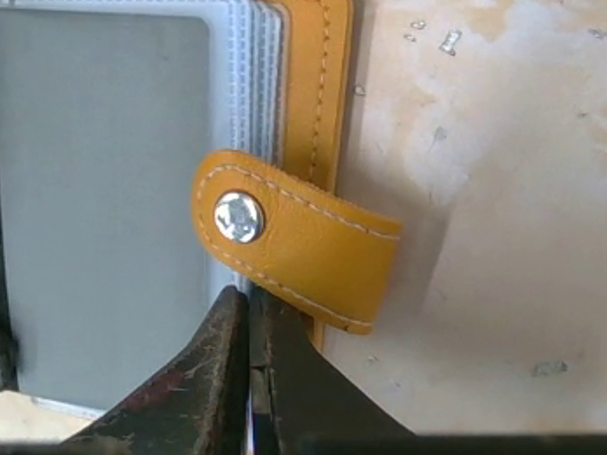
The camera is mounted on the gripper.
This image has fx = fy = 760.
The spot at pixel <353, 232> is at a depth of 13.0 centimeters.
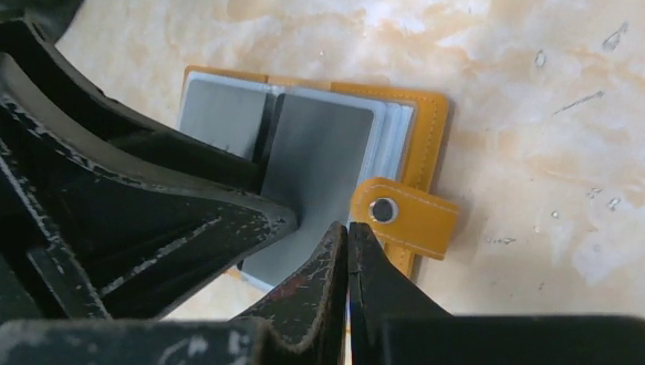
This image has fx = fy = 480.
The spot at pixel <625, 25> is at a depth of 15.3 centimeters.
